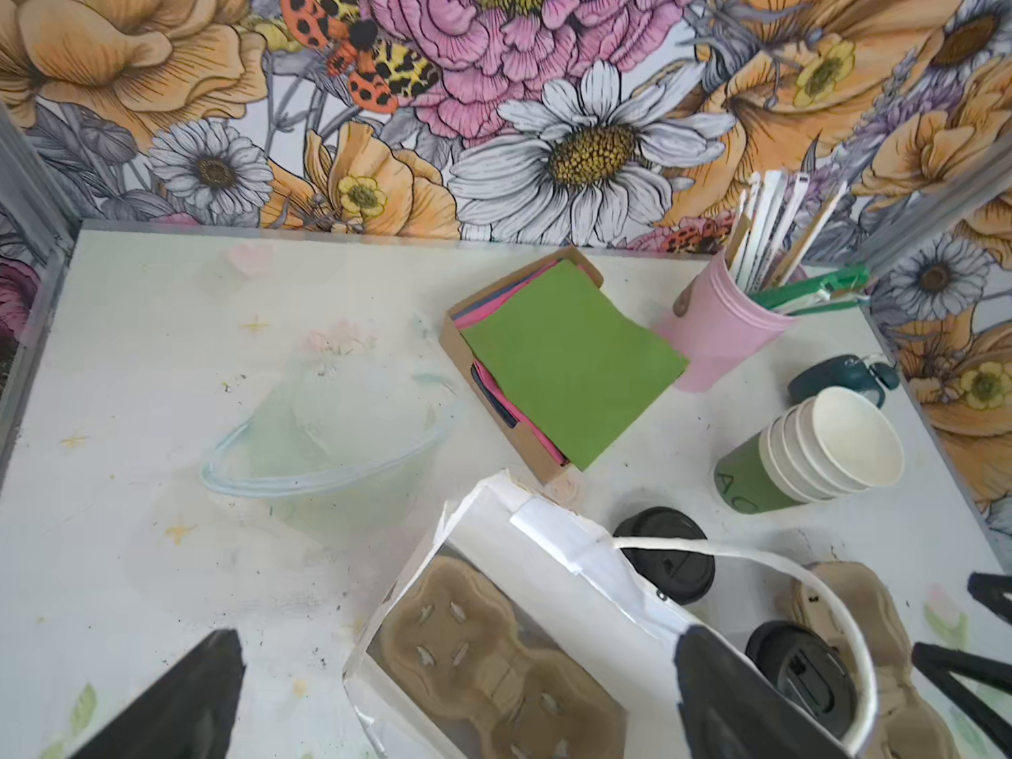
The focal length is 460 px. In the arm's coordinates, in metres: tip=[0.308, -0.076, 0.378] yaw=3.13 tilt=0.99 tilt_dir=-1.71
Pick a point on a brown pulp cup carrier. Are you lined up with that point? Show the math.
Brown pulp cup carrier: pixel (543, 715)
Where the gripper would land if lowered straight down: (384, 669)
Offset right in the picture ≈ 0.136 m
Offset up in the picture ≈ -0.034 m
Picture right, in the arm's axes = (cos(yaw), sin(yaw)) = (cos(3.13), sin(3.13)) = (-1.000, 0.012)
Picture up, in the arm's axes = (-sin(yaw), cos(yaw)) = (-0.012, -1.000)
Move = offset right × picture right + offset up × picture up = 0.136 × (-1.000, 0.012) + (-0.034) × (-0.012, -1.000) = (-0.136, 0.036) m
Goal = tip + move = (0.308, -0.076) + (-0.136, 0.036) = (0.172, -0.040) m
Length of the move = √((-0.136)² + 0.036²) = 0.141 m
Lined up (within 0.02 m)? 0.141 ≥ 0.02, so no
